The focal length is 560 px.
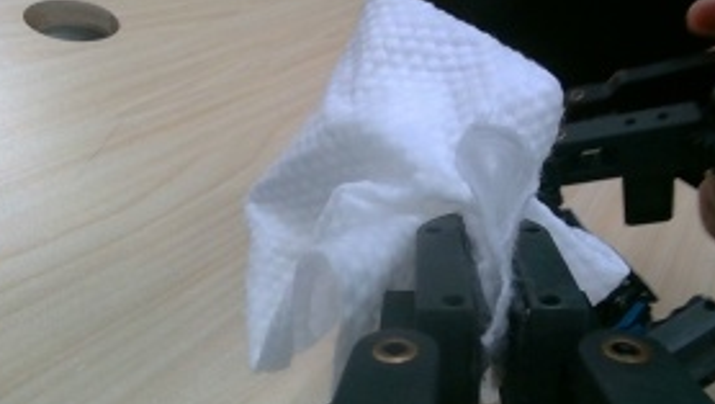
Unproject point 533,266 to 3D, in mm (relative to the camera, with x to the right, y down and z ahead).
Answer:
(27, 10, 83)

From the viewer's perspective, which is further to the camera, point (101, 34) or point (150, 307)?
point (101, 34)

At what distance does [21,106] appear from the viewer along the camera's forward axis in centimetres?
29.7

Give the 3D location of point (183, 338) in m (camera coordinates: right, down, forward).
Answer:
(-0.067, 0.053, 0.224)

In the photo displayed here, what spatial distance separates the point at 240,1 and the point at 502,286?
40.4 centimetres

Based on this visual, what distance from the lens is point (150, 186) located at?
0.912ft

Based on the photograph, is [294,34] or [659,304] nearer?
[659,304]

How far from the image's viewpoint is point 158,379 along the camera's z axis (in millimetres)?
210

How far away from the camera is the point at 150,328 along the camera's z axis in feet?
0.735

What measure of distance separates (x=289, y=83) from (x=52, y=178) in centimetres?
15.6

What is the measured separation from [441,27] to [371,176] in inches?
1.66

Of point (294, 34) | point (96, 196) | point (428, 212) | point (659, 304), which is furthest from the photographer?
point (294, 34)

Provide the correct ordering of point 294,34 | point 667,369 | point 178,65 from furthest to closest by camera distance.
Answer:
point 294,34
point 178,65
point 667,369

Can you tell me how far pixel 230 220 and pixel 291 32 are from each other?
0.663 feet

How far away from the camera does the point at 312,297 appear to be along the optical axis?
0.109 meters

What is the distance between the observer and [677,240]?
357 millimetres

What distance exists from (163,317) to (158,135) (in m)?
0.116

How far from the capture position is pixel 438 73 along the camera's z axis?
4.86 inches

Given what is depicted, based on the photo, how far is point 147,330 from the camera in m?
0.223

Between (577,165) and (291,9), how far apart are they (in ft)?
1.086

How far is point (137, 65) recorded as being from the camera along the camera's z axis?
0.346 meters

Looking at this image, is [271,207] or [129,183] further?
[129,183]

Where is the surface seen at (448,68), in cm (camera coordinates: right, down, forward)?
(2.1, -3.0, 12.4)
